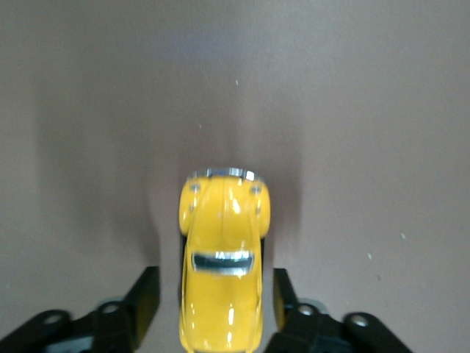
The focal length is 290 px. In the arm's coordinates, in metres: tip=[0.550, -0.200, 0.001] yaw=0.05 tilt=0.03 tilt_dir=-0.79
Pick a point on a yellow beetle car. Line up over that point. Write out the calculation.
Yellow beetle car: at (224, 272)
Spot straight below the gripper: (218, 281)
Gap right in the picture: about 0.004 m
Gap up in the picture: about 0.020 m
Picture right, in the arm's axes = (cos(yaw), sin(yaw)) = (cos(0.05), sin(0.05)) = (0.999, 0.050)
Picture up, in the arm's axes = (-sin(yaw), cos(yaw)) = (-0.050, 0.999)
Move = gap right * picture right + gap up * picture up = 0.004 * (0.999, 0.050) + 0.020 * (-0.050, 0.999) = (0.003, 0.020) m
Goal = tip + move = (0.550, -0.200) + (0.003, 0.020) = (0.553, -0.180) m
Distance to move = sqrt(0.003^2 + 0.020^2) = 0.02022 m
Lined up before moving (within 0.02 m)? 0.02022 >= 0.02, so no
